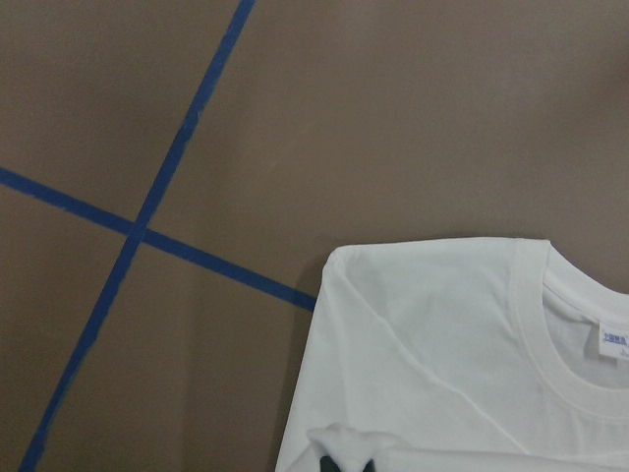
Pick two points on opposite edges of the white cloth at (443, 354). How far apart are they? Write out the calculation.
True size ~ 22.5 cm
Opposite edges: (305, 354), (598, 354)
Apparent size = 598 - 305 = 293 px
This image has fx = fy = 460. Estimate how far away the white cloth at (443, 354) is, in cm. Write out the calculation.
Depth = focal length * true size / apparent size = 460 * 22.5 / 293 = 35.3 cm
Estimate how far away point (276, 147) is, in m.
0.333
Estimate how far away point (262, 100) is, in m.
0.335
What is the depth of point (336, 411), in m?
0.316
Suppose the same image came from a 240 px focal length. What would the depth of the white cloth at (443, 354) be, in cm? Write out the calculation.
Depth = focal length * true size / apparent size = 240 * 22.5 / 293 = 18.4 cm
